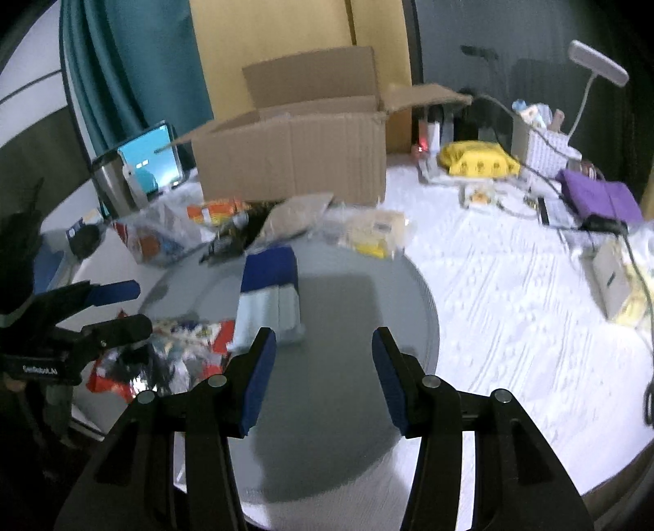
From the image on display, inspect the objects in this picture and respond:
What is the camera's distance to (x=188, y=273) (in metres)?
0.272

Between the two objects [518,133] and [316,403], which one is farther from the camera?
[518,133]

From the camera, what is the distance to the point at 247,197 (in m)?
0.334

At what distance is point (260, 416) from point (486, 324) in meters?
0.190

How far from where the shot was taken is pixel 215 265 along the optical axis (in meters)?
0.276

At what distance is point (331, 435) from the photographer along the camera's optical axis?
13.6 centimetres

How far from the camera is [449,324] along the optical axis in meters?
0.183

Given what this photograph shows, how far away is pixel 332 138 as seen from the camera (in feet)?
0.873

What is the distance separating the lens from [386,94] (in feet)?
1.178

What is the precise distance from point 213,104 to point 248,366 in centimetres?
58.1

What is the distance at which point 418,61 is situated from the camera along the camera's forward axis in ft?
1.248

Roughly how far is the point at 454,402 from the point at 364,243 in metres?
0.197

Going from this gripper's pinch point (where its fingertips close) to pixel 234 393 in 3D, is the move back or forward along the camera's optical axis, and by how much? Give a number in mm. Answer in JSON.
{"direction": "back", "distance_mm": 55}

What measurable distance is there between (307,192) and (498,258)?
0.243 meters

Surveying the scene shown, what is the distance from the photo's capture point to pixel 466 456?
106 mm

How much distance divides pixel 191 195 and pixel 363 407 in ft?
1.582

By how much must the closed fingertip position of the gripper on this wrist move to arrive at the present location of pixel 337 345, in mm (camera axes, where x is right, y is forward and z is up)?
(9, 56, -24)

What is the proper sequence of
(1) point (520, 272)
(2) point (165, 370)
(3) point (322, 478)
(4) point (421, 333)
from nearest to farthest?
(3) point (322, 478)
(2) point (165, 370)
(4) point (421, 333)
(1) point (520, 272)

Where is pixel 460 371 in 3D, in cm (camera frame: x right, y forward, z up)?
(10.0, 15.2, -7.6)

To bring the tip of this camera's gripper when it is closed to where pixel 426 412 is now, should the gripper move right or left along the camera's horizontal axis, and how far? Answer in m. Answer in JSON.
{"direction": "right", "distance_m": 0.032}

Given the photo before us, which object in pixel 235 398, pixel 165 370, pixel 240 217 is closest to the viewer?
pixel 235 398

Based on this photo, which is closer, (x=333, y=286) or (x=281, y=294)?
(x=281, y=294)

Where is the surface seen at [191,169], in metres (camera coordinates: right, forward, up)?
(-0.352, 0.569, 0.259)

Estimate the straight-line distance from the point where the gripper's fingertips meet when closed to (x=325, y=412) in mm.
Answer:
64

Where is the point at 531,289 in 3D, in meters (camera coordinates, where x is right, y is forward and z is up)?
(0.204, 0.185, -0.022)

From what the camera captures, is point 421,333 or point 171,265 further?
point 171,265

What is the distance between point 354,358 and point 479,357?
0.320ft
